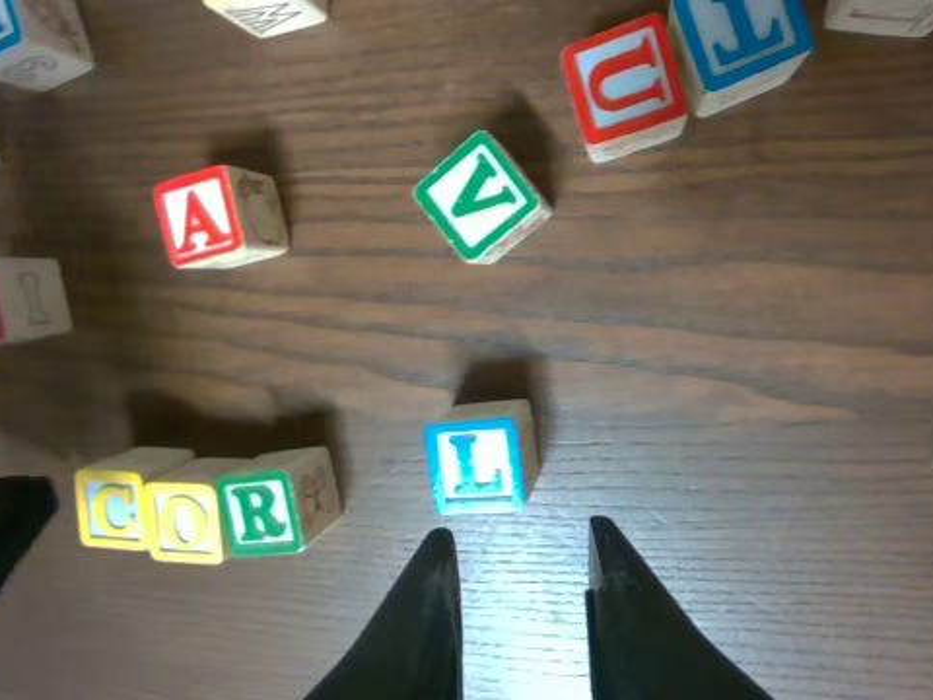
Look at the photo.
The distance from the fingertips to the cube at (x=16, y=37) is 10.0 inches.
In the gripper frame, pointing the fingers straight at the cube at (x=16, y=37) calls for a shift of 6.7 inches left and 3.1 inches up.
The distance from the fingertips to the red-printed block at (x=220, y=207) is 6.6 inches.
